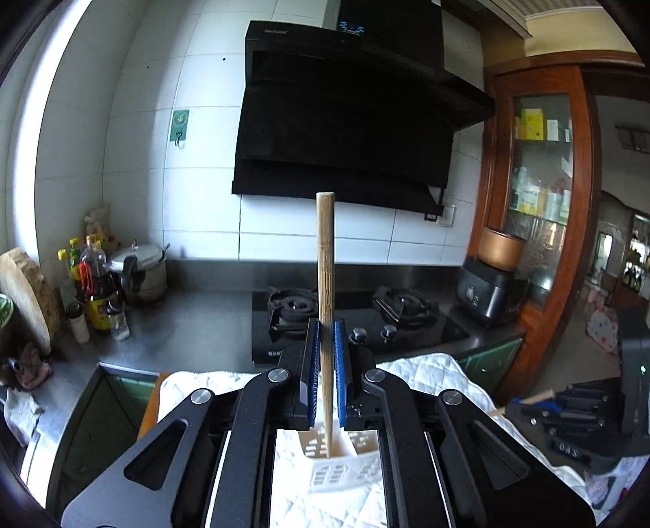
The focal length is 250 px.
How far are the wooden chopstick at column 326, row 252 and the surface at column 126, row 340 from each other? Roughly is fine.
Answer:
It comes to 753 millimeters.
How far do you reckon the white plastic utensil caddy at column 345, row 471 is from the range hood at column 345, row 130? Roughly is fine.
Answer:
Looks like 943 millimeters.
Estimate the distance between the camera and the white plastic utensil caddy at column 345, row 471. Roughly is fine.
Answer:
Roughly 239 millimeters from the viewpoint.
